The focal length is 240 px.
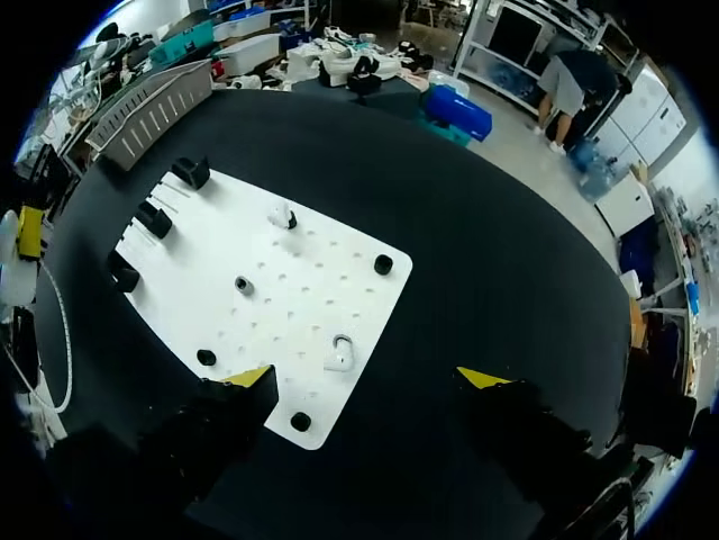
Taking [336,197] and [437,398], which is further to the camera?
[336,197]

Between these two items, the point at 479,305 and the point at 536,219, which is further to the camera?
the point at 536,219

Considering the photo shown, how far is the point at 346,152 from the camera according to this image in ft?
0.71

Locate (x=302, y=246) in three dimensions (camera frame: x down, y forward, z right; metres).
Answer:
(-0.027, 0.173, -0.046)

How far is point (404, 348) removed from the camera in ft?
0.53

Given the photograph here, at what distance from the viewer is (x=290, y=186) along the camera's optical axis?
7.81 inches

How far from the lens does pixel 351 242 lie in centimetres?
17.7

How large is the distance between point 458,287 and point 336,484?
18.1 cm

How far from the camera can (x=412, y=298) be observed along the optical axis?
0.17 m

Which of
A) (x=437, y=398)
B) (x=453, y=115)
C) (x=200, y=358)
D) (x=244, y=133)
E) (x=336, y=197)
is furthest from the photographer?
(x=453, y=115)

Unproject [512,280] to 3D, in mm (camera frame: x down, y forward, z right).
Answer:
(-2, 187, 136)

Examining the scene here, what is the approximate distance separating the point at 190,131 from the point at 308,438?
16.27 inches

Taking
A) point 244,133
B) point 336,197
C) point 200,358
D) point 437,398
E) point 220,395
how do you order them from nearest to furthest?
point 220,395 → point 200,358 → point 437,398 → point 336,197 → point 244,133

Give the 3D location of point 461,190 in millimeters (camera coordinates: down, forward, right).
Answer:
(-93, 213, 98)

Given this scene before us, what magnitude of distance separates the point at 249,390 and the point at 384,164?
220mm

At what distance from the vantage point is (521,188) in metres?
0.23

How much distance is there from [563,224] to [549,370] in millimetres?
190

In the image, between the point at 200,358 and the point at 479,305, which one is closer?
the point at 200,358

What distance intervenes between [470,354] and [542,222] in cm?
18.8

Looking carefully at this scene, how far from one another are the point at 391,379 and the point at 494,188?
0.23m

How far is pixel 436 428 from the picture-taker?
0.14 metres

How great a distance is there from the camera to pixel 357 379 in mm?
153

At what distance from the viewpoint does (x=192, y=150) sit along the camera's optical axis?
21.3 cm
